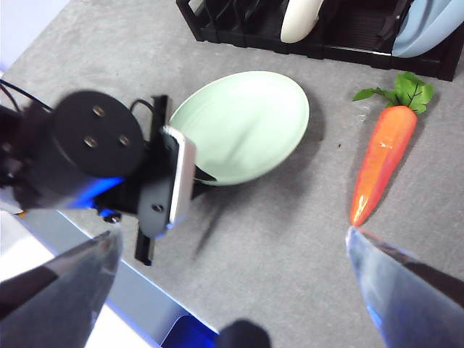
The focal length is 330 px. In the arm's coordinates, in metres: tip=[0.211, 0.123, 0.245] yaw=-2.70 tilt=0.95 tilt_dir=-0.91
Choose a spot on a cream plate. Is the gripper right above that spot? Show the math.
Cream plate: at (301, 19)
Where the gripper would land: (301, 317)
Gap right in the picture ≈ 0.040 m
Gap up in the picture ≈ 0.310 m
Picture right, in the arm's axes = (cos(yaw), sin(yaw)) = (cos(-2.70), sin(-2.70)) = (-0.904, -0.427)
Picture up, in the arm's axes = (-sin(yaw), cos(yaw)) = (0.427, -0.904)
Move = gap right × picture right + gap up × picture up = 0.040 × (-0.904, -0.427) + 0.310 × (0.427, -0.904) = (0.096, -0.297) m
New position = tip + move = (0.211, 0.123) + (0.096, -0.297) = (0.307, -0.174) m
Length of the move = √(0.096² + (-0.297)²) = 0.312 m
Lined up (within 0.02 m)? 0.312 ≥ 0.02, so no
